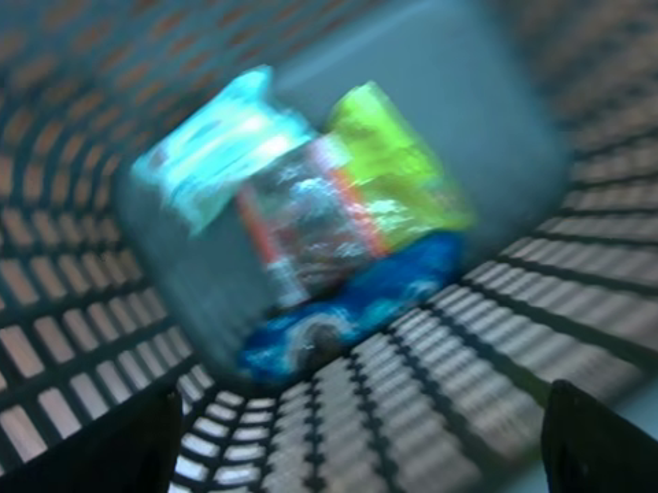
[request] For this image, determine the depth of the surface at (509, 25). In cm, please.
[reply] 35.3 centimeters
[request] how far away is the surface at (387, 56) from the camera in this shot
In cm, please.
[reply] 38.3 centimeters
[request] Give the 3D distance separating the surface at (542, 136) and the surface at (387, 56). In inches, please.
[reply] 6.0 inches
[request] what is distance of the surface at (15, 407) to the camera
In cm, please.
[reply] 20.9 centimeters
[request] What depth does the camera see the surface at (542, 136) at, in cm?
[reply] 37.5 centimeters
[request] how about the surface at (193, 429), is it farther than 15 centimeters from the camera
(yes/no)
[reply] yes
